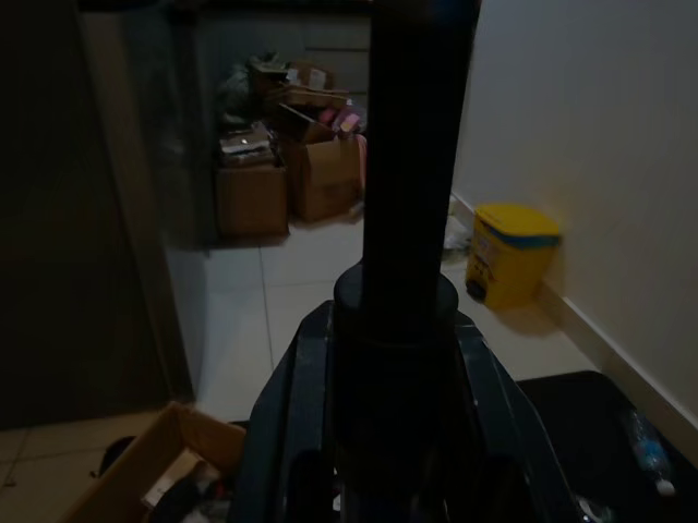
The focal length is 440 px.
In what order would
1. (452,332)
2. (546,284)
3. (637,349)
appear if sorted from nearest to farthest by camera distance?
(452,332) < (637,349) < (546,284)

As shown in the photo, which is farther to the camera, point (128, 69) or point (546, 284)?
point (546, 284)

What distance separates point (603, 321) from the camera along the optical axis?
1.02 meters

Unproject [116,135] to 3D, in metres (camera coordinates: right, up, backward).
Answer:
(-0.317, 0.170, -0.587)

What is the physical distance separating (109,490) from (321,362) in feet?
2.31

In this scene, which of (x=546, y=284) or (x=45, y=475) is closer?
(x=45, y=475)

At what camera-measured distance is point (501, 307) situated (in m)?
1.20

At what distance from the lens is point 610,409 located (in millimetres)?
922

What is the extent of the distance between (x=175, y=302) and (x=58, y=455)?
36.3 centimetres

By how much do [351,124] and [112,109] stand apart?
981 millimetres

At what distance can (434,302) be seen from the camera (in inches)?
2.92

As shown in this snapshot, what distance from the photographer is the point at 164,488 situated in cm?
69.2

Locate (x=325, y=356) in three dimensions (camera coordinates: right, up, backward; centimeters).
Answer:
(-0.4, -1.6, -7.3)

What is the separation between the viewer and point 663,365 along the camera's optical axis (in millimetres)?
885

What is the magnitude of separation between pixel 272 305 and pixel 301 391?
112.2 centimetres

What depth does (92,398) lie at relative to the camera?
820mm

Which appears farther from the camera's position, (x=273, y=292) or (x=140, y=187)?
(x=273, y=292)

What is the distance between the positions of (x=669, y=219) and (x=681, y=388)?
33.3 centimetres

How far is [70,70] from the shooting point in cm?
53.4

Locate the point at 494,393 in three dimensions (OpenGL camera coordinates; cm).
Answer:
(2.3, -2.1, -6.9)

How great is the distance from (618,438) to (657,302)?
0.28 meters

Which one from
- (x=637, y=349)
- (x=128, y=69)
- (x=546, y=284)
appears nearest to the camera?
(x=128, y=69)

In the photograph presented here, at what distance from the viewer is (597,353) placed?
103.0cm
